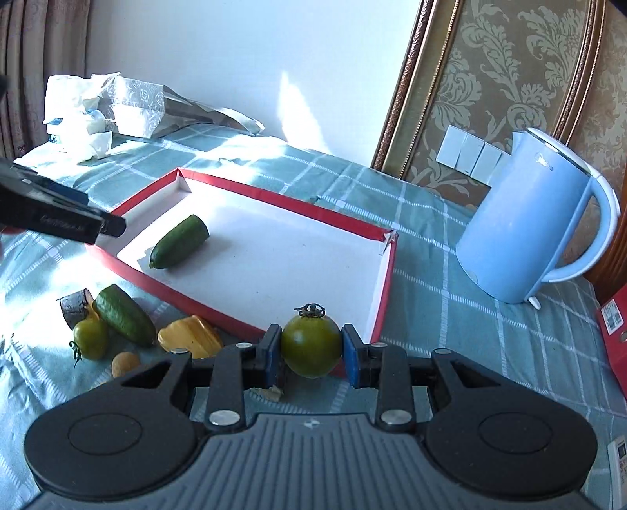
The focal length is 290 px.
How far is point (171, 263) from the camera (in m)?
0.273
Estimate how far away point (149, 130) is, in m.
0.487
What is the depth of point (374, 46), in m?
0.521
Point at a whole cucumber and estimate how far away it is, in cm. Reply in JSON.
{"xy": [186, 238], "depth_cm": 28.4}
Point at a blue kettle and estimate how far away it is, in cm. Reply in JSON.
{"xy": [514, 239], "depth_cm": 32.3}
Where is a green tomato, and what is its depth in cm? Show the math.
Position in the image: (310, 339)
Edge pixels: (294, 371), (327, 316)
Apparent span = sqrt((327 - 294)**2 + (371 - 316)**2) = 64 px
Real span ~ 3.0 cm
Depth = focal length * real span / apparent span = 290 * 3.0 / 64 = 13.6 cm
